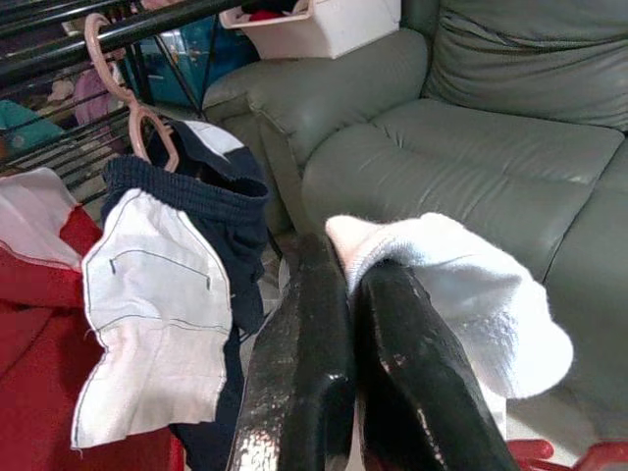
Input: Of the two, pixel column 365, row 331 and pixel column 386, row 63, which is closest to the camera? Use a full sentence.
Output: From the camera's viewpoint, the closer of pixel column 365, row 331 and pixel column 386, row 63 is pixel column 365, row 331.
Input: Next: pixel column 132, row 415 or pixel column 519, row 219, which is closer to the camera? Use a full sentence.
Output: From the camera's viewpoint, the closer of pixel column 132, row 415 and pixel column 519, row 219 is pixel column 132, row 415.
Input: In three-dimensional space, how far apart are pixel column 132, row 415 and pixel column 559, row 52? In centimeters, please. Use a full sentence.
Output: The 3D distance between pixel column 132, row 415 and pixel column 559, row 52 comes to 109.5 cm.
